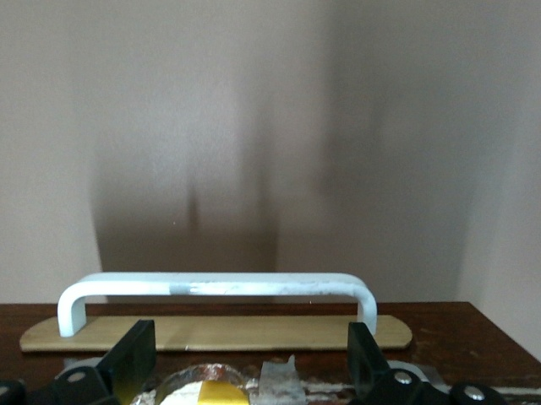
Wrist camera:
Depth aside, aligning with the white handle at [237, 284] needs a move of 8 mm to the left and 20 mm up.
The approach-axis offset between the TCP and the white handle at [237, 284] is 9 mm.
